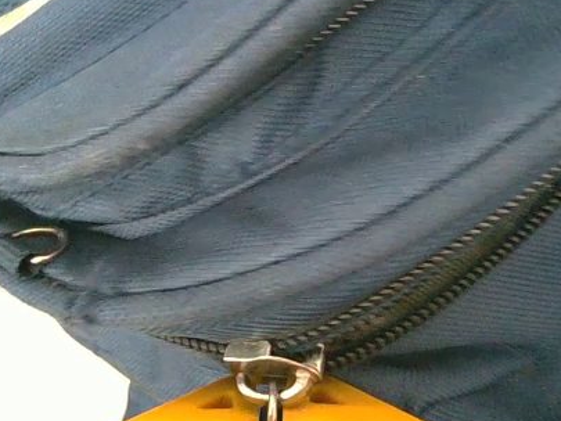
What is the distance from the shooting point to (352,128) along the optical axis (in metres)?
0.099

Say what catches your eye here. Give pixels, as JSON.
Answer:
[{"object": "zip", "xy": [481, 238]}]

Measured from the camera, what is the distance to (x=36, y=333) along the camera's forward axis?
0.270 metres

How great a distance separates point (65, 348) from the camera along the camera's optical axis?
0.261 m

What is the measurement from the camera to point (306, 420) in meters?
0.074

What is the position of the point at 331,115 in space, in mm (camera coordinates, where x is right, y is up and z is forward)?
(9, 17, 99)

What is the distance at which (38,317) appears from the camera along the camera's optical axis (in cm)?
27.1

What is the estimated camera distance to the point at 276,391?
81mm

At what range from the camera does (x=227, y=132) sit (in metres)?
0.096

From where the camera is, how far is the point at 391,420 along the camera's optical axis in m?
0.074
